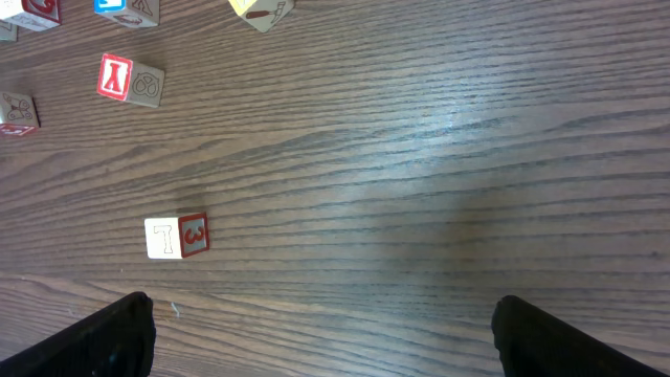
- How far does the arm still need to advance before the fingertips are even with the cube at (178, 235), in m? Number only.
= 0.127
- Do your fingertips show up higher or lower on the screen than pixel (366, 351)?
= higher
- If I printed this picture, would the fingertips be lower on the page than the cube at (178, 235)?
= yes
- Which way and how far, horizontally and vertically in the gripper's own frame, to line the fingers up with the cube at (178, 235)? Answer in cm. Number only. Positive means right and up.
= (-10.7, -5.6)
